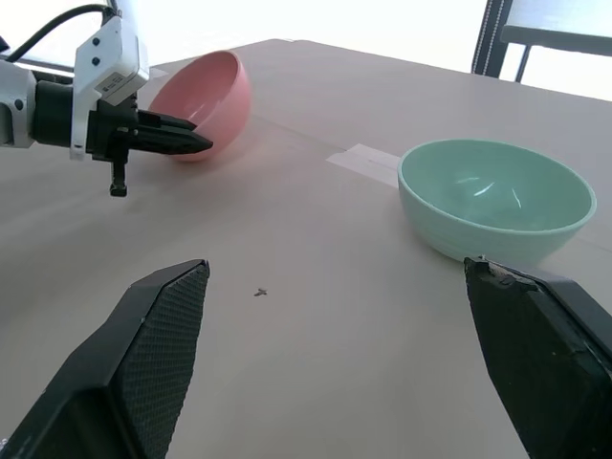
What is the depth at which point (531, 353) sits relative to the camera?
70mm

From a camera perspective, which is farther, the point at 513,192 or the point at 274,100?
the point at 274,100

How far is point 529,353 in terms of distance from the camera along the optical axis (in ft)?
0.233

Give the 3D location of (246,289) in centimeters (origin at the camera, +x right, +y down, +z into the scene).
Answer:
(-3.8, 4.2, 26.2)

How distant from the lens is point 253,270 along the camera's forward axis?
27.8 cm

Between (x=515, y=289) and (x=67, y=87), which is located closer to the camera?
(x=515, y=289)

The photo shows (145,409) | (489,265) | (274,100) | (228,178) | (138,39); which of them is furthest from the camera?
(274,100)

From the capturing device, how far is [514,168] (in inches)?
12.31

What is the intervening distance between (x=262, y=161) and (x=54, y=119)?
195mm

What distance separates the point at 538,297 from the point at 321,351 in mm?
166

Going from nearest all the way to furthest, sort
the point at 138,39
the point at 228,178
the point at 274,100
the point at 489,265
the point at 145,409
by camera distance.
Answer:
1. the point at 145,409
2. the point at 489,265
3. the point at 138,39
4. the point at 228,178
5. the point at 274,100

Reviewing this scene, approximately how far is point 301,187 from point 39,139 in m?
0.217

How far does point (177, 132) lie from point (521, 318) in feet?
1.059

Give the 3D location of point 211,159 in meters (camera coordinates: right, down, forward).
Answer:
(-0.097, -0.076, 0.412)

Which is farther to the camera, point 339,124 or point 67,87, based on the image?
point 339,124

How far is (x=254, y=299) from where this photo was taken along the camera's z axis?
25.5 cm

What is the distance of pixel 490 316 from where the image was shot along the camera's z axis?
87mm

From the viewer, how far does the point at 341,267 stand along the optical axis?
28.0 centimetres

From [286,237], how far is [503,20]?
870mm

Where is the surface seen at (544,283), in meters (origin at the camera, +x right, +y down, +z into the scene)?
(0.048, 0.011, 0.074)

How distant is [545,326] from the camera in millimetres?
67

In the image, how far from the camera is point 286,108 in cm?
53.5

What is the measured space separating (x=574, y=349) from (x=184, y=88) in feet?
1.487
